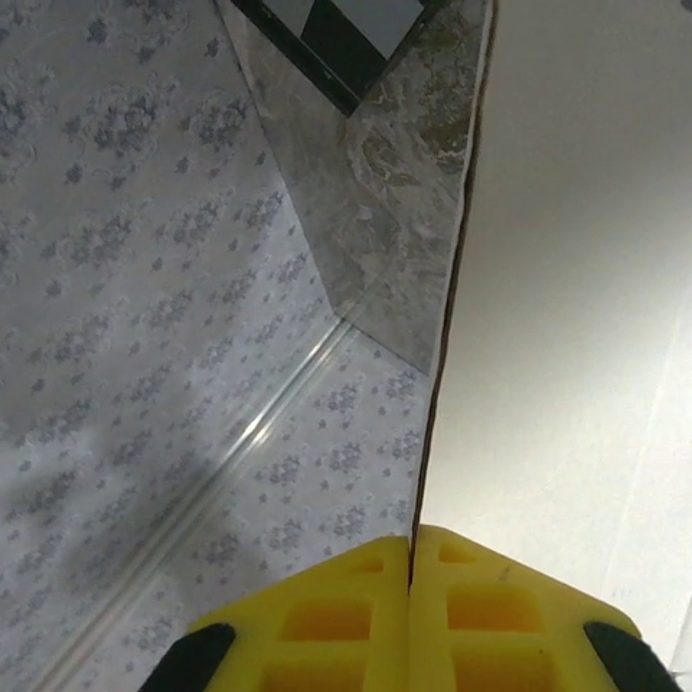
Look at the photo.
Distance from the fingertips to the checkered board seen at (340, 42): 24.0 cm.
